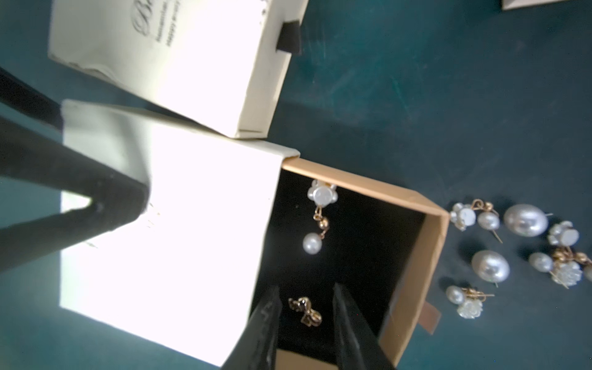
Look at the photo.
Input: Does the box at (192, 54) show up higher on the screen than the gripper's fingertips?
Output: Yes.
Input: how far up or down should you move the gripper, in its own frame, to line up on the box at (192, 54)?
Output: 9.3 cm up.
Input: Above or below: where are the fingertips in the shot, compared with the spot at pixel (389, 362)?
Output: Above.
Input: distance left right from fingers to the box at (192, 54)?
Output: 3.9 cm left.
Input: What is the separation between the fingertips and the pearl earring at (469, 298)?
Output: Roughly 9.1 cm.
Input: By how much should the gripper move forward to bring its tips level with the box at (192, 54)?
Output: Roughly 2.4 cm.
